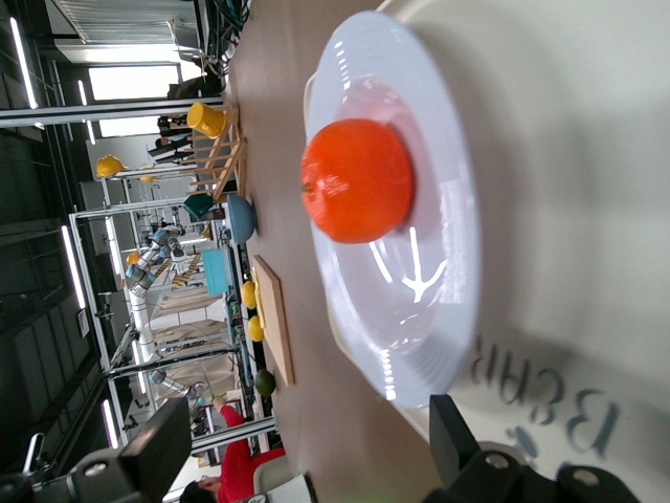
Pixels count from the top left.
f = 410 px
need width of the orange near (357, 180)
Answer in millimetres. Digits only.
Answer:
67
Tell me the distance from the camera to the orange near (357, 180). Answer in millimetres. Digits only.
Answer:
224
